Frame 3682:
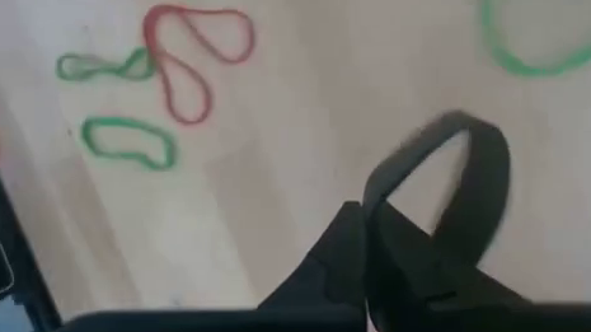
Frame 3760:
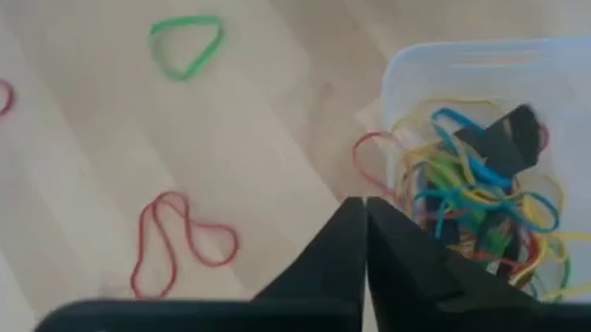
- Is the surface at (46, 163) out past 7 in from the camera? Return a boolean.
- true
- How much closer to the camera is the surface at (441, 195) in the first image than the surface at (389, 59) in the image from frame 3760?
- 3.9 in
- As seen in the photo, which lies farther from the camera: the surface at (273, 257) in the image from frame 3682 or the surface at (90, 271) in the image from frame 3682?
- the surface at (90, 271) in the image from frame 3682
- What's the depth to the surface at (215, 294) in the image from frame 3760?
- around 12.2 in
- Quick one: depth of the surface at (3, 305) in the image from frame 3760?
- around 12.8 in
